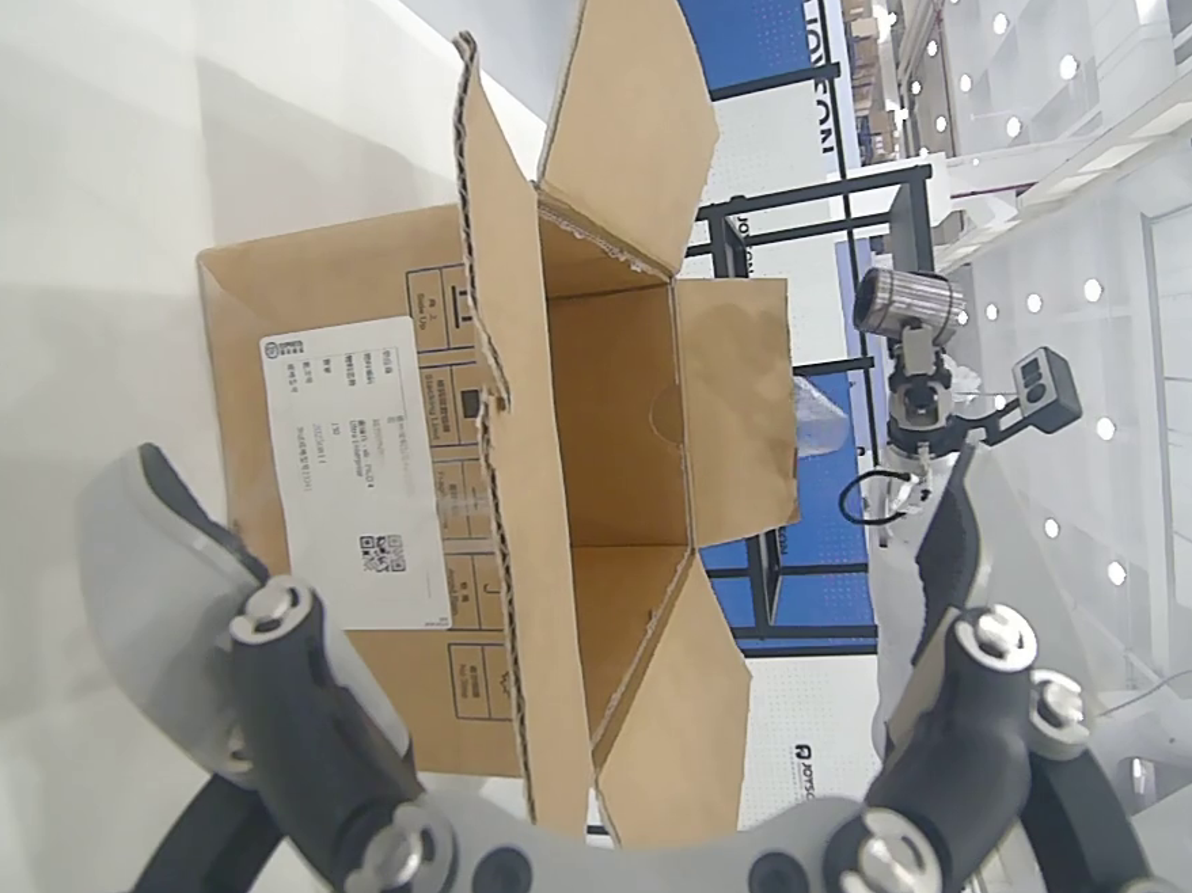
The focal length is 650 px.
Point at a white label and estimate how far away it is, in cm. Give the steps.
Position in the image: (345, 390)
Edges: (334, 325), (376, 629)
Apparent span = sqrt((376 - 334)**2 + (629 - 325)**2) = 307 px
Physical span ~ 12.8 cm
Depth = focal length * physical span / apparent span = 650 * 12.8 / 307 = 27.1 cm
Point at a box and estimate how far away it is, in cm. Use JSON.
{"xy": [412, 414], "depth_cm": 25.8}
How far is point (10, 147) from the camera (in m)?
0.21
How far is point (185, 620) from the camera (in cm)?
8.0
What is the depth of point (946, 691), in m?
0.08
